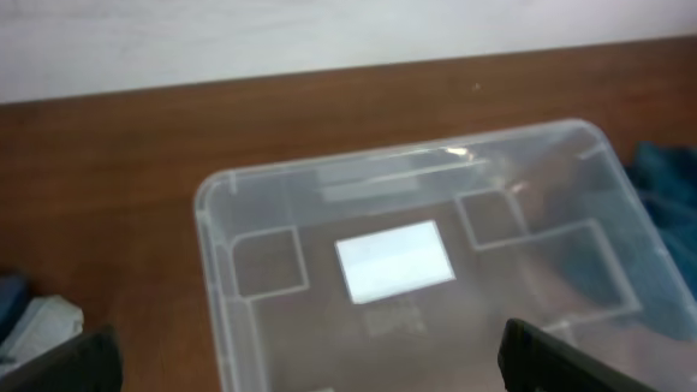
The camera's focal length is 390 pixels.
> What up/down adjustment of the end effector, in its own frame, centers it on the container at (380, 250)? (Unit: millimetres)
The TCP, moving up or down in the gripper's frame to center on the container at (380, 250), needs to go 174 mm down.
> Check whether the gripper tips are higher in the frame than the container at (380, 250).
No.
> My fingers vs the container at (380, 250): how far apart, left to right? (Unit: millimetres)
The off-center distance of the container at (380, 250) from the gripper centerline is 76 mm right.
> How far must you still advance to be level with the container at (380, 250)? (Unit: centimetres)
Depth-wise, along the approach, the container at (380, 250) lies in front of the fingers by 31.0 cm.
